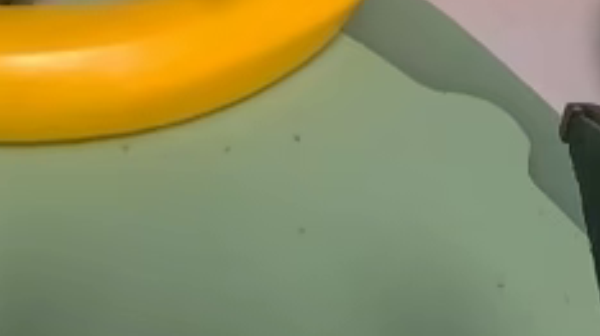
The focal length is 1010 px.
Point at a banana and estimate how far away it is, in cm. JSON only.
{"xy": [139, 62], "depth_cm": 24.8}
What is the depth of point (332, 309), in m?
0.212
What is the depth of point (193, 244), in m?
0.227
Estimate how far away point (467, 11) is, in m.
0.295
